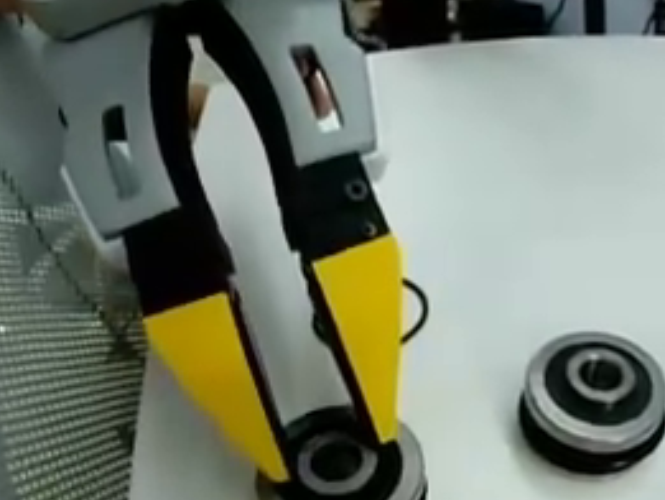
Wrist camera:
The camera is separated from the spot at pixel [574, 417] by 0.126 metres.
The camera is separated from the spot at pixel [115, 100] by 0.131 metres.
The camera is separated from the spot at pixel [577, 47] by 0.533 metres.
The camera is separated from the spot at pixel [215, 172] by 0.341 metres.
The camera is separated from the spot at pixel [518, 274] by 0.208 metres.
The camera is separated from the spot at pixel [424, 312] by 0.197 metres.
